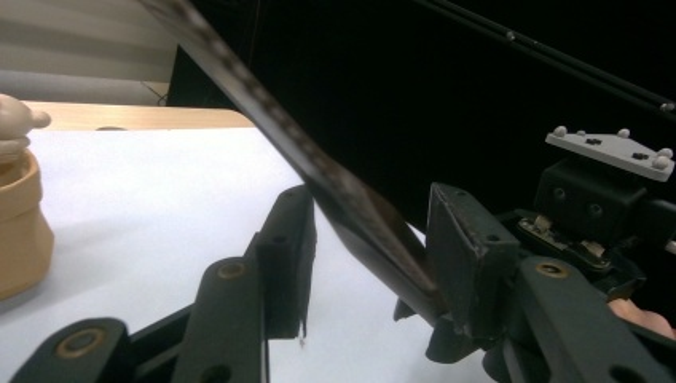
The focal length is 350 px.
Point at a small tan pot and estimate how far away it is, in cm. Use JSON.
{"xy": [26, 235], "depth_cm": 18.1}
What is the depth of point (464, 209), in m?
0.088
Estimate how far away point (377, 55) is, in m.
1.104
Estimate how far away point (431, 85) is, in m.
1.029
